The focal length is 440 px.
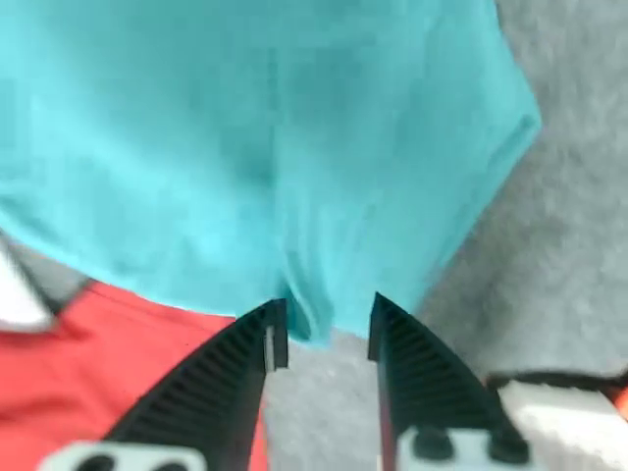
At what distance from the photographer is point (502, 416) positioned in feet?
0.268

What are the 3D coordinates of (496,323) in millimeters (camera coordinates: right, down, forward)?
(82, 39, 199)

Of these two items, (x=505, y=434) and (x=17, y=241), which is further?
(x=17, y=241)

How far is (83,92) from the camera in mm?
146

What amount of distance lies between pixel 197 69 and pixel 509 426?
13.4cm

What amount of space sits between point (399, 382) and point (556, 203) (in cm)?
12.2

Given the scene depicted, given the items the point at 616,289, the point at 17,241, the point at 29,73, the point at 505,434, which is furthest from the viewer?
the point at 616,289

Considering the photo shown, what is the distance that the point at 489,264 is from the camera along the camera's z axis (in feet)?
0.612

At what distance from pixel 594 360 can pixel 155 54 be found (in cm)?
22.8

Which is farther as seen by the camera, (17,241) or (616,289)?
(616,289)

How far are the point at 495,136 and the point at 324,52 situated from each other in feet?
0.221

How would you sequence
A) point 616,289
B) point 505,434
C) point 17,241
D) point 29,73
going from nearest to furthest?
1. point 505,434
2. point 29,73
3. point 17,241
4. point 616,289

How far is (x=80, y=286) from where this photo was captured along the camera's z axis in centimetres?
18.2

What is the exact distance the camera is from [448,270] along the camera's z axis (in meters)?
0.187

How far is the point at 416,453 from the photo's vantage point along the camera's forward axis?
0.072 meters

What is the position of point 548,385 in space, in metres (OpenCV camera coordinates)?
(0.113, 0.072, 0.215)

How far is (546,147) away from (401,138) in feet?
0.182

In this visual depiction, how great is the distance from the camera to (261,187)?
0.161m

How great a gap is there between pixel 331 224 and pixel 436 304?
64 mm

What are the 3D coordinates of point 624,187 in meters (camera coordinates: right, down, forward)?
(0.123, -0.019, 0.175)

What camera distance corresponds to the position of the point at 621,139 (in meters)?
0.166

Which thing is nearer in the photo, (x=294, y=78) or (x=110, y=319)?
(x=294, y=78)

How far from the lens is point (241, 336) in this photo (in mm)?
114
